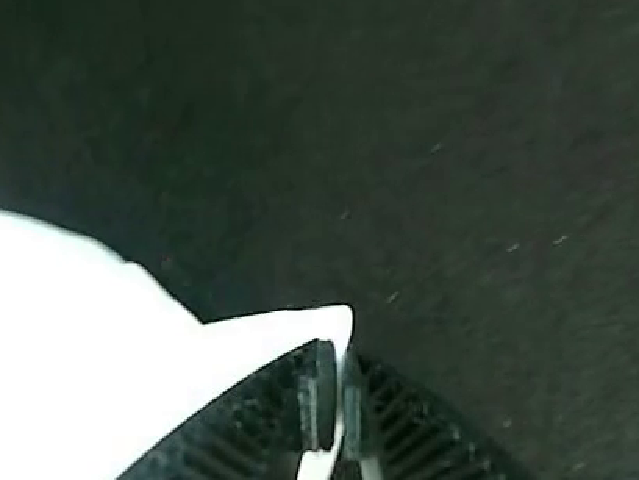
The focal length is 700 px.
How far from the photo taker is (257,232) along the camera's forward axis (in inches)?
6.29

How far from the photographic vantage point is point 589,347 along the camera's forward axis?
15.2cm

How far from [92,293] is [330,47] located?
0.07 metres

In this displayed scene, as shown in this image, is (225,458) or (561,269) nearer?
(225,458)

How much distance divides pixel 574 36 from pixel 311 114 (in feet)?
0.18

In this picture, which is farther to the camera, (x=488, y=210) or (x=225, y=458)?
(x=488, y=210)

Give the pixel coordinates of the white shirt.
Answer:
(19, 338)

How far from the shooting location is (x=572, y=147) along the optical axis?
144 millimetres

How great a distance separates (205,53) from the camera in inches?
6.05

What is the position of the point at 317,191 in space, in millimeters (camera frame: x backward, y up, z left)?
(-155, 11, 0)

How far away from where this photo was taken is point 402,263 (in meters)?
0.15

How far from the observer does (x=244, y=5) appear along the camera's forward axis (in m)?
0.15

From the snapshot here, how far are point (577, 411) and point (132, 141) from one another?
0.384 feet

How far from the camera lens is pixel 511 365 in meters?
0.16

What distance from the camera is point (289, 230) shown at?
0.16 m

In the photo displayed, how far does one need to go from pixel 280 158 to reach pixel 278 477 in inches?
2.89

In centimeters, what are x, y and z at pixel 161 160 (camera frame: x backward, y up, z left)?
(-16.0, 1.8, 3.5)

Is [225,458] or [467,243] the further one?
[467,243]
